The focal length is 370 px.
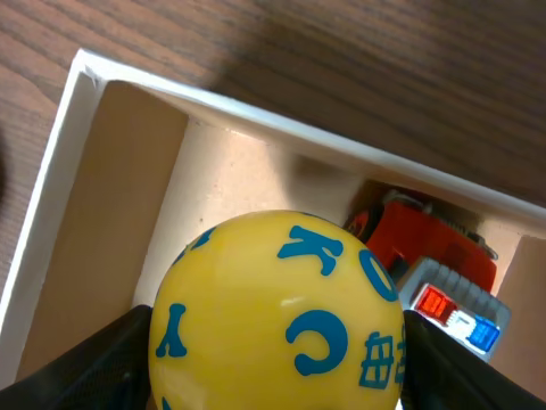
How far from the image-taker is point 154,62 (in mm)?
188

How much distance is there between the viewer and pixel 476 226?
7.48 inches

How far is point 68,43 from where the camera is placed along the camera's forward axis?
18.9cm

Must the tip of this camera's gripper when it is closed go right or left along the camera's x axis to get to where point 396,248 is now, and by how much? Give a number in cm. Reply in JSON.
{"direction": "right", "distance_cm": 5.1}

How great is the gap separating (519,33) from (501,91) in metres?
0.029

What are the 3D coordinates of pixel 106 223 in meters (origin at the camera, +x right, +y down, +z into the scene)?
(-0.064, 0.007, 0.141)

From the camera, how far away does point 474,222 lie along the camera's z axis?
7.47 inches

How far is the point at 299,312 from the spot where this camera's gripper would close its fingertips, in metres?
0.029

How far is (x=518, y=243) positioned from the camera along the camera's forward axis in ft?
0.624

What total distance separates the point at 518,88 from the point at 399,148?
0.065m

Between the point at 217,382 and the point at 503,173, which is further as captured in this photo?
the point at 503,173

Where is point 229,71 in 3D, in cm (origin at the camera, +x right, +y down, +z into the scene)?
(-2.2, -6.8, 18.7)

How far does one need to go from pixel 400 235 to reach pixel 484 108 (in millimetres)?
87

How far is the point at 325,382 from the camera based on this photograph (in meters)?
0.069

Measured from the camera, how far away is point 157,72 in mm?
189

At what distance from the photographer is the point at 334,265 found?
7.6 centimetres

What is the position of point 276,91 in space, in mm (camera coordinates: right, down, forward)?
(2, -58, 188)

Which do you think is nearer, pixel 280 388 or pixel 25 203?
pixel 280 388

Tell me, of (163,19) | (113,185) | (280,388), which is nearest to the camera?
(280,388)

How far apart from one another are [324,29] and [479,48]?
0.254ft

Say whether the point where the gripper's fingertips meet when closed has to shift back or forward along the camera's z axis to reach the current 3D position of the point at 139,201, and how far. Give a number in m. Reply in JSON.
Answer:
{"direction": "forward", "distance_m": 0.070}

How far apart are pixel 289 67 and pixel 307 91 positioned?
1.5cm

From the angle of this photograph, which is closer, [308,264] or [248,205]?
[308,264]

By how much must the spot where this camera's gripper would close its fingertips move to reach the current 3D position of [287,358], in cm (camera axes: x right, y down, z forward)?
(0.3, -0.6, -2.7)

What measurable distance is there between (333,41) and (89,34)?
0.412ft

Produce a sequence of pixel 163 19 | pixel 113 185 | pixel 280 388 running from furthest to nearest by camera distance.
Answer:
pixel 163 19, pixel 113 185, pixel 280 388

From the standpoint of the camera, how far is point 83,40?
0.189m
